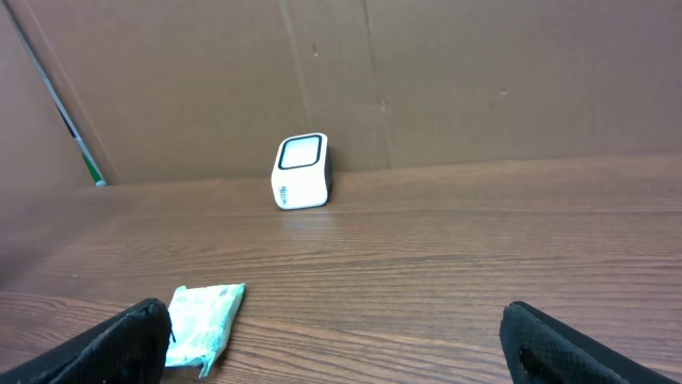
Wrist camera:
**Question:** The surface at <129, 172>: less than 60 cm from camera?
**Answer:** Nope

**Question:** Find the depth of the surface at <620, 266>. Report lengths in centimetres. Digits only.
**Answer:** 32.2

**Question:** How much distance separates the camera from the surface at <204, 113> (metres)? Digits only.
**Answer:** 0.734

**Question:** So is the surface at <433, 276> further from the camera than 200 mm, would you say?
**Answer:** Yep

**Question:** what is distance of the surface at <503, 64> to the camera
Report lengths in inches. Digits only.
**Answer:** 20.0

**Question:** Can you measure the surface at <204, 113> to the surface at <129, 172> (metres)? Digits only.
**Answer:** 0.341

